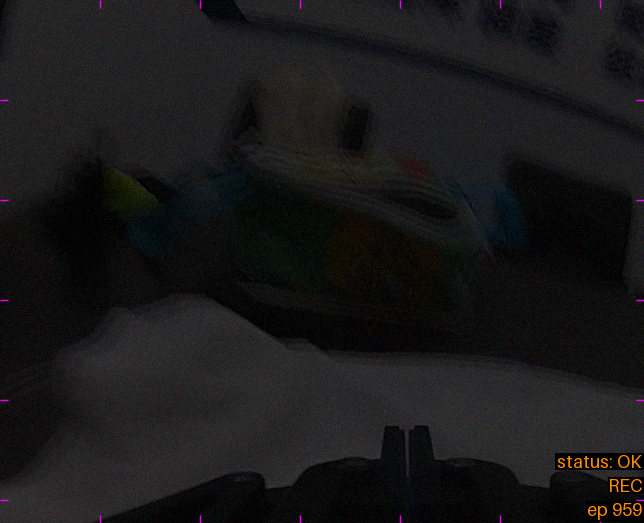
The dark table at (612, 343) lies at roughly 66.9 cm from the camera.
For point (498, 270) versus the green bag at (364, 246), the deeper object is point (498, 270).
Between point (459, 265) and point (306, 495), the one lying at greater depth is point (459, 265).
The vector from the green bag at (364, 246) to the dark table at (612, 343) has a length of 41.4 cm.
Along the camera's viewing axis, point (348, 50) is 234.6 cm out.
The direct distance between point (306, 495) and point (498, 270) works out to 84.8 cm.
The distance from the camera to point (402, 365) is 46.5 cm.
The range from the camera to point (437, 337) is 58.6 cm.
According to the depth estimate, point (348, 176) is 56.6 cm from the camera.
